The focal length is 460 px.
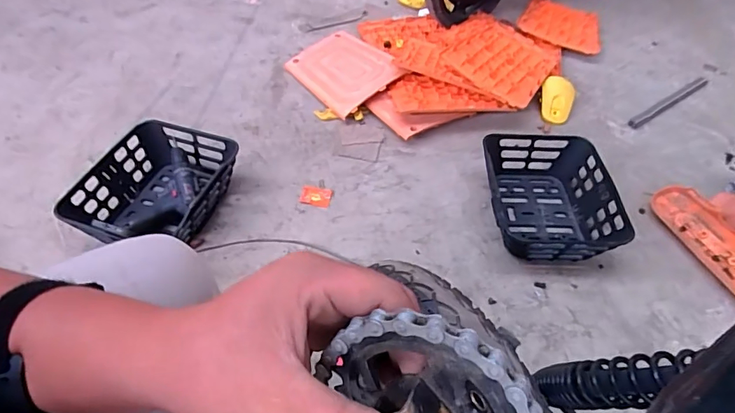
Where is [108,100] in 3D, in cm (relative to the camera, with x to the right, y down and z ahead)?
(-71.6, -29.4, 126.1)

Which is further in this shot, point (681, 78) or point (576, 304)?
point (681, 78)

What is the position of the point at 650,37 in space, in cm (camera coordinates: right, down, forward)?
(98.2, -58.9, 159.0)

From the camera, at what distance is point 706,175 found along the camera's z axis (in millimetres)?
1173

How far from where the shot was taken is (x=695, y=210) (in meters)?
1.034

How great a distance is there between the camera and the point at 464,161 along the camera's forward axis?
1.176 metres

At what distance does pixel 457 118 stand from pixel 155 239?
0.984 meters

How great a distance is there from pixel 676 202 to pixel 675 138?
0.301 m

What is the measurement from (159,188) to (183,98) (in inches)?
13.96

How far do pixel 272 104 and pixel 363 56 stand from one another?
30.9 centimetres

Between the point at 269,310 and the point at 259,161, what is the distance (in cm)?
98.2

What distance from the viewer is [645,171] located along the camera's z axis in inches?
46.33

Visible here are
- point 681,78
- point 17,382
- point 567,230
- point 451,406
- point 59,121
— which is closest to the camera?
point 451,406

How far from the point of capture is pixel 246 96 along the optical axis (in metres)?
1.300

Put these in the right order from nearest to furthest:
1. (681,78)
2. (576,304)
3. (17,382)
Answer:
(17,382)
(576,304)
(681,78)

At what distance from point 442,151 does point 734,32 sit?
1.310 metres

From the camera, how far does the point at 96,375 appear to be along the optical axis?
21.6 centimetres

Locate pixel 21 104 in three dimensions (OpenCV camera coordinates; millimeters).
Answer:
(-946, -280, 1245)

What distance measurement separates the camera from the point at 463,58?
1.292m

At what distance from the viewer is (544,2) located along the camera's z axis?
1.711 meters

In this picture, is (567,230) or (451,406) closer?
(451,406)

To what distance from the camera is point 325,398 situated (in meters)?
0.174

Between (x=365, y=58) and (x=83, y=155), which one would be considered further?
(x=365, y=58)
